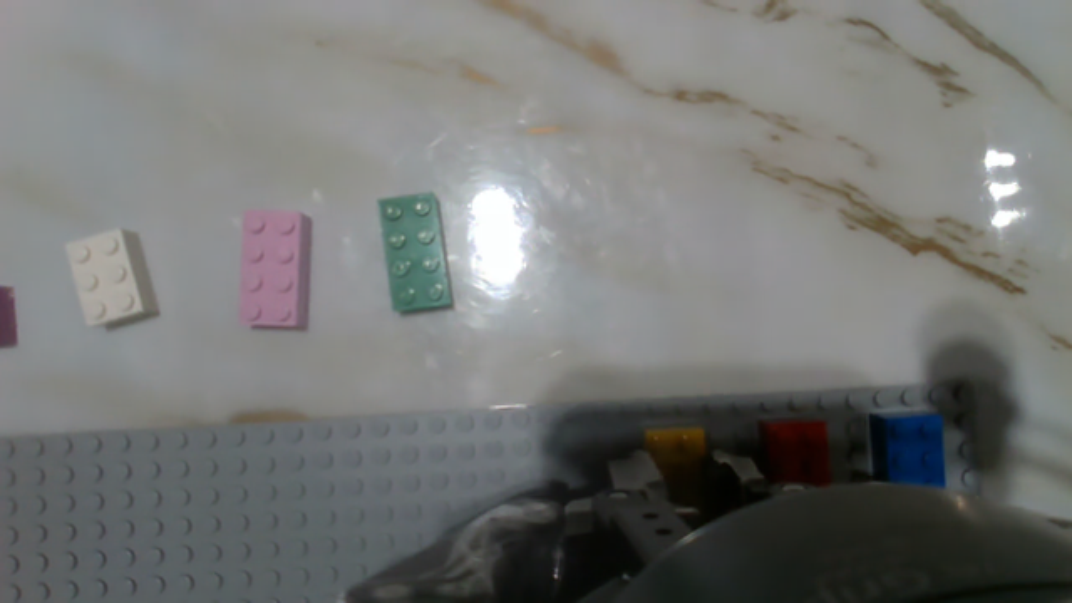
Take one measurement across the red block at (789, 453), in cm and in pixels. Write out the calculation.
Physical size ≈ 1.8 cm
Edges: (762, 453), (828, 453)
Size in the image = 828 - 762 = 66 px
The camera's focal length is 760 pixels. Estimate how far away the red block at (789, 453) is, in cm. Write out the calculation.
Depth = focal length × physical size / size in the image = 760 × 1.8 / 66 = 20.7 cm
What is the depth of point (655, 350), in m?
0.22
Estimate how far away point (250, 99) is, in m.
0.22
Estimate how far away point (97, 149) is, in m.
0.22
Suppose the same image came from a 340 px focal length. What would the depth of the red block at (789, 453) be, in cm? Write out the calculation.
Depth = focal length × physical size / size in the image = 340 × 1.8 / 66 = 9.3 cm
